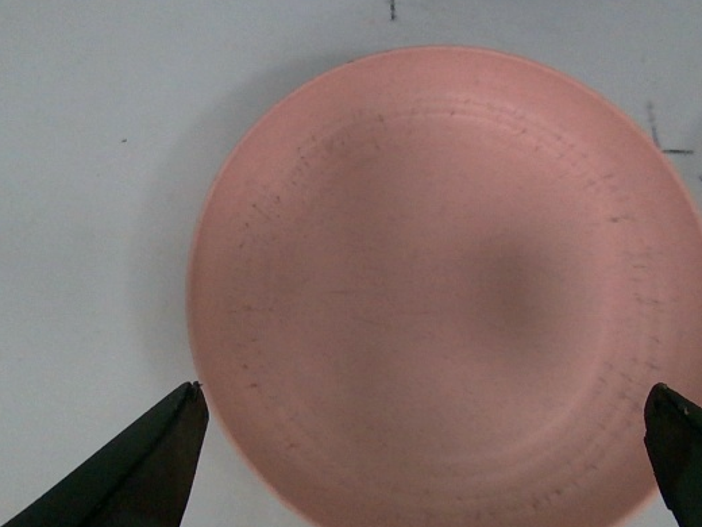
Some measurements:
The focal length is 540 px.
**Say the depth of the surface at (x=614, y=22).**
Approx. 296 mm

**From the camera, how far is the surface at (x=114, y=327)?**
Approx. 240 mm

**Estimate how far from the lens the surface at (x=574, y=93) is.**
Approx. 252 mm

**If I'm looking through this camera, how far away is the surface at (x=632, y=230)?**
Approx. 250 mm

**Say the depth of the surface at (x=508, y=461).**
Approx. 226 mm

